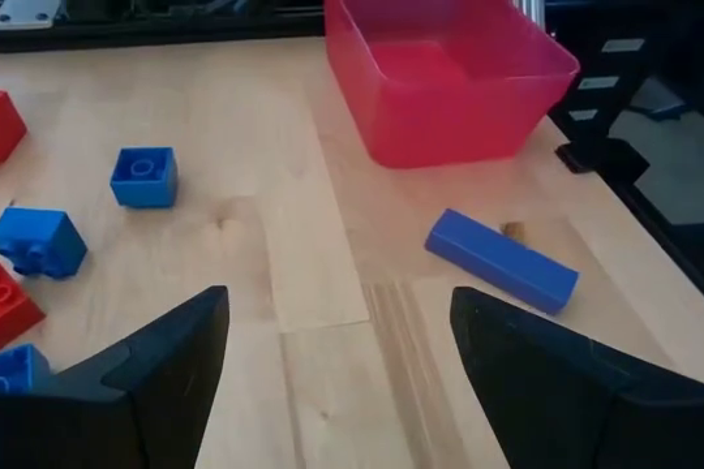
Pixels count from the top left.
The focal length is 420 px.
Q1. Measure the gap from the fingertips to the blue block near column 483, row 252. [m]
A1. 0.147 m

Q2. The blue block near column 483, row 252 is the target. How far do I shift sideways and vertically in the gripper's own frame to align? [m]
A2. right: 0.088 m; down: 0.028 m

